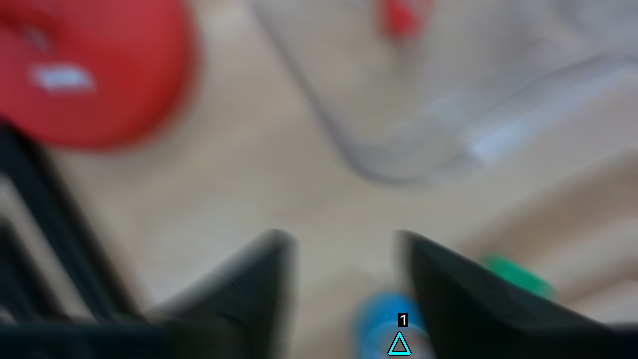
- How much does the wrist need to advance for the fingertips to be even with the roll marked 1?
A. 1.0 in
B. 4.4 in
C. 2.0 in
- B. 4.4 in
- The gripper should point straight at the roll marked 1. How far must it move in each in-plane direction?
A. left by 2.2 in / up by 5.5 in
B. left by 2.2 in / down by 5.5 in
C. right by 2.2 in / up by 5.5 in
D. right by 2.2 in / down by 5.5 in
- D. right by 2.2 in / down by 5.5 in
